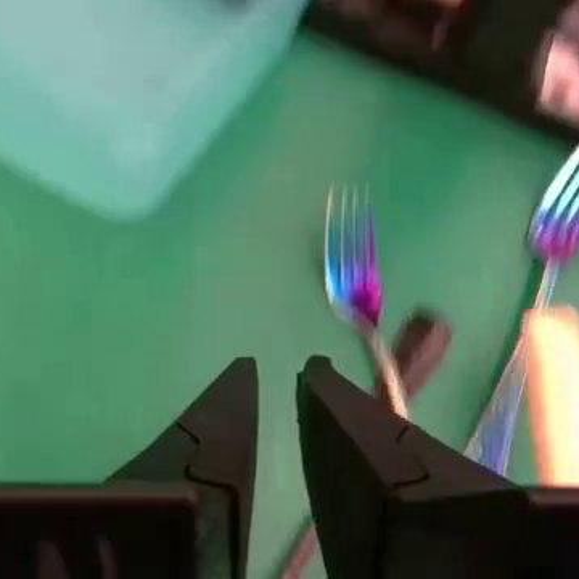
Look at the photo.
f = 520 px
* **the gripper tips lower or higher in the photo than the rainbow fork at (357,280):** Lower.
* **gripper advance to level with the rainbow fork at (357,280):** 11.3 cm.
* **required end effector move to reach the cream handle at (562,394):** 11.6 cm right, then 4.8 cm down, then 7.3 cm forward.
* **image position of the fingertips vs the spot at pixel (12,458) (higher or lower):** Higher.
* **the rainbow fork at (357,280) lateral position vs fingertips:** 4.6 cm right.
